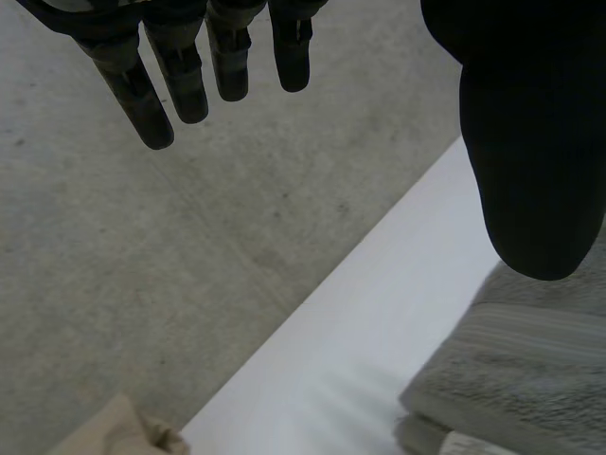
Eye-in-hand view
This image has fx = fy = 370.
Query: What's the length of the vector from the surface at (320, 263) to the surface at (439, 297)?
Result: ~33.9 cm
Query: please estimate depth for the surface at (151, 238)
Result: ~60.2 cm
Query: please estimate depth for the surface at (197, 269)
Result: ~62.5 cm
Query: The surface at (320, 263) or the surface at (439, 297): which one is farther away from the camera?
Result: the surface at (320, 263)
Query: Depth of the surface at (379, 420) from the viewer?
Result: ~31.0 cm
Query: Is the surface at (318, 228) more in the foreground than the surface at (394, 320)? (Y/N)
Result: N
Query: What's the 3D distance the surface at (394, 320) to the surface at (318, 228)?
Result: ~32.6 cm
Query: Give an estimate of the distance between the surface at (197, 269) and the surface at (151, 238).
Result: ~9.0 cm
